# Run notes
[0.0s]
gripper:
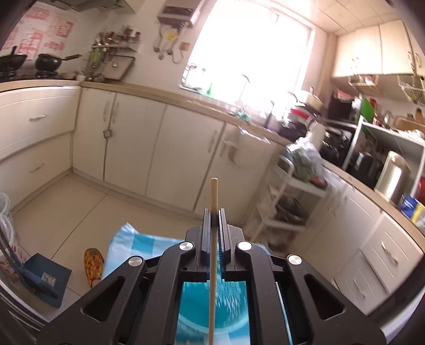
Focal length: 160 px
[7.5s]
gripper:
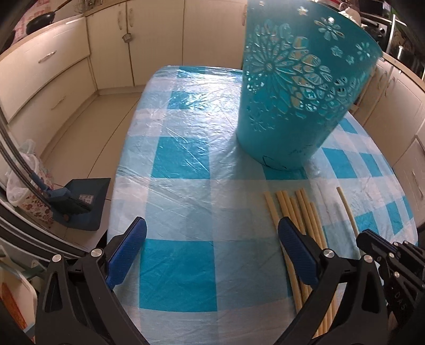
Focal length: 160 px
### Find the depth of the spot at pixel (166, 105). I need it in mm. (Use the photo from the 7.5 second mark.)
212

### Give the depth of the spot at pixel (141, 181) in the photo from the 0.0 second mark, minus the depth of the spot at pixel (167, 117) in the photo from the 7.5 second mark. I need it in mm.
878

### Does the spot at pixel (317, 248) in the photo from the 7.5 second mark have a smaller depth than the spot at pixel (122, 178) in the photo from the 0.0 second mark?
yes

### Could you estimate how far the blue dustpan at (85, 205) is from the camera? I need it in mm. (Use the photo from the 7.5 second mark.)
371

